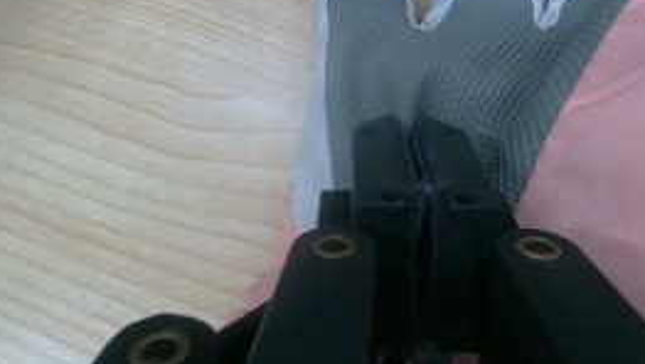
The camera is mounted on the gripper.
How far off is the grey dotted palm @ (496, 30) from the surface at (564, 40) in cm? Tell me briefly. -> 1.7 cm or so.
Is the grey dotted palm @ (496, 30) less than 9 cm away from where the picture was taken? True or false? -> false
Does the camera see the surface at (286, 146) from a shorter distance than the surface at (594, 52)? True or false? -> false
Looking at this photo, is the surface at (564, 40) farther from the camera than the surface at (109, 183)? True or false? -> false
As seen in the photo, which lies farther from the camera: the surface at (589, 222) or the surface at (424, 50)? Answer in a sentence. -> The surface at (424, 50) is the more distant one.
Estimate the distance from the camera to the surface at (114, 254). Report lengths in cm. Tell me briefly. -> Estimated at 14.7 cm.
